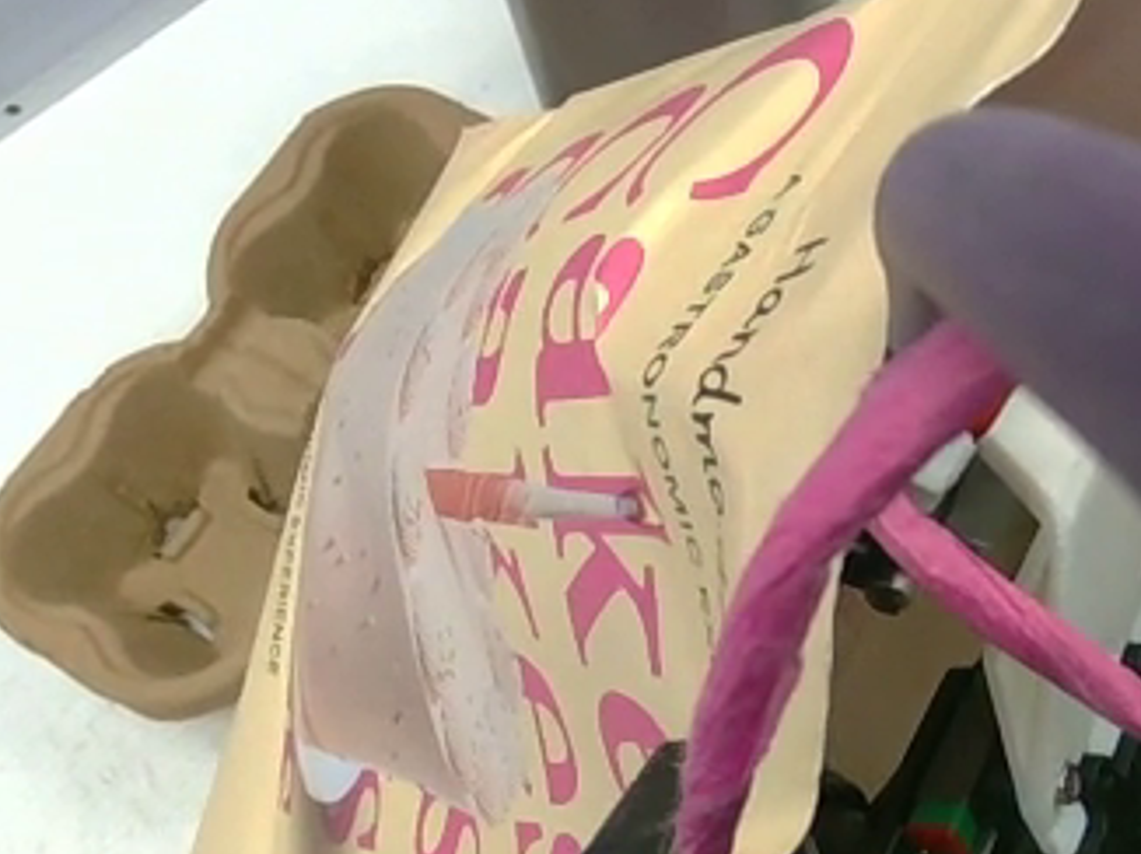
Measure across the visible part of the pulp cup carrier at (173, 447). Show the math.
Actual span ≈ 19.6 cm
Edge pixels: (77, 677), (315, 109)
Span in pixels = √((315 − 77)² + (677 − 109)²) = 616 px
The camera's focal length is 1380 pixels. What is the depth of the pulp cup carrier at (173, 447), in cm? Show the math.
Distance from the camera = focal length × actual span / span in pixels = 1380 × 19.6 / 616 = 43.9 cm
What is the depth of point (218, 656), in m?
0.421
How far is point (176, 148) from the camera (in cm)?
51.4
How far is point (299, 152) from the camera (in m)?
0.439
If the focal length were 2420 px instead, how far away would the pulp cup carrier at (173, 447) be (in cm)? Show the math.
Distance from the camera = focal length × actual span / span in pixels = 2420 × 19.6 / 616 = 77.0 cm
